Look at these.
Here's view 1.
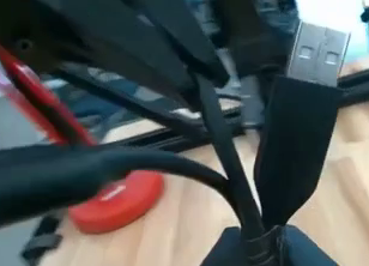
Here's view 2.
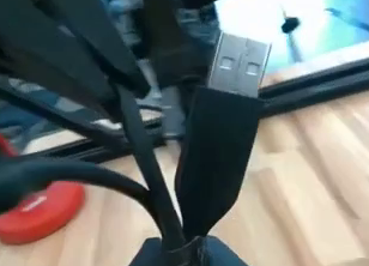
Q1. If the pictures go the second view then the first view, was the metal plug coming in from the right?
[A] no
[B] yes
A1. A

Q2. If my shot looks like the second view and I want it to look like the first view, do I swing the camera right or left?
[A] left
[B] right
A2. A

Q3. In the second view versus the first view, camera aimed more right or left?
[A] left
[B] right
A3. B

